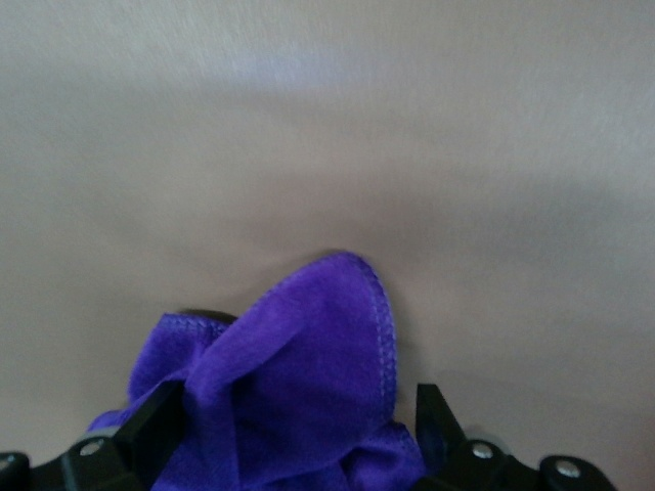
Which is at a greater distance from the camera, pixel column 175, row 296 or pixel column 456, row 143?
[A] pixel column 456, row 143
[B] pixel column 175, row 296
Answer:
[B]
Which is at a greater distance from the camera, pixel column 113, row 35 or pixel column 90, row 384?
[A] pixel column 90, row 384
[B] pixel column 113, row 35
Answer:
[A]
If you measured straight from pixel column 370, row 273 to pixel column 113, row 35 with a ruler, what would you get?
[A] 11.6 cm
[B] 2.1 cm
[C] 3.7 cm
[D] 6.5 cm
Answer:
[A]
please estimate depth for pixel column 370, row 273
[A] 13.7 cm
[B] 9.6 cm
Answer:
[A]
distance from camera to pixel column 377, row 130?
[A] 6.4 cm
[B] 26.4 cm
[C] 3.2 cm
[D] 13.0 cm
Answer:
[D]
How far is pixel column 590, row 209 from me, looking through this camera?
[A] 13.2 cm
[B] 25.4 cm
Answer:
[A]
